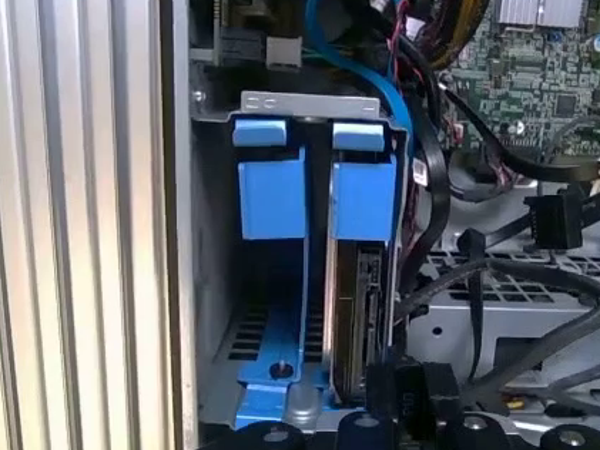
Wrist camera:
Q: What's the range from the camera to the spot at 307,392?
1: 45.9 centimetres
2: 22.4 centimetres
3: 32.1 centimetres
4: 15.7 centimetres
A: 2
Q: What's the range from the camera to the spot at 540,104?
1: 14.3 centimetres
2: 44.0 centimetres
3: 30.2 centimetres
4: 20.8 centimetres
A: 3
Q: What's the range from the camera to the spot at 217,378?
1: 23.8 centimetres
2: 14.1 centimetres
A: 1
